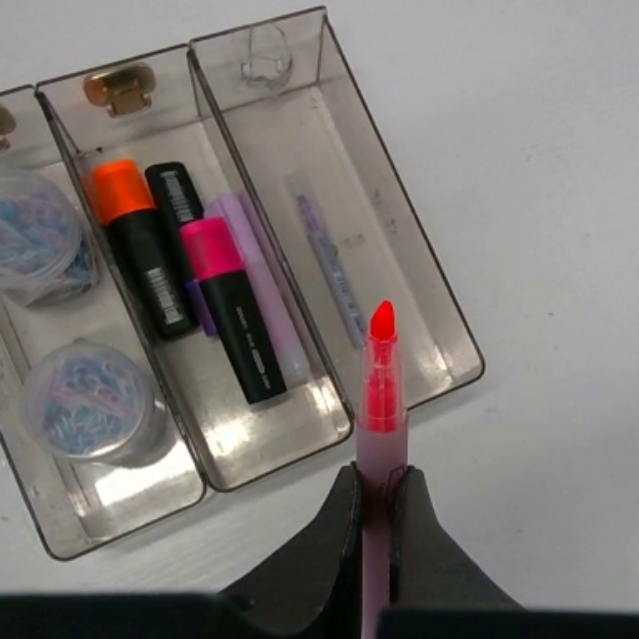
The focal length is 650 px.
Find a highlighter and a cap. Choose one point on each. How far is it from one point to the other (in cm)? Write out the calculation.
Highlighter: pixel (212, 250), depth ≈ 35.8 cm
Cap: pixel (120, 187), depth ≈ 36.9 cm
Difference across the image ≈ 6.8 cm
Depth difference = 36.9 - 35.8 = 1.1 cm
Straight-line distance = √(difference across the image² + depth difference²) = √(6.8² + 1.1²) = 6.9 cm
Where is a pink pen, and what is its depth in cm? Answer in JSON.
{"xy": [383, 415], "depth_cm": 12.9}
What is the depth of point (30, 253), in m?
0.325
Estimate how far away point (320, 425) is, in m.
0.390
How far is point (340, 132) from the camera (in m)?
0.418
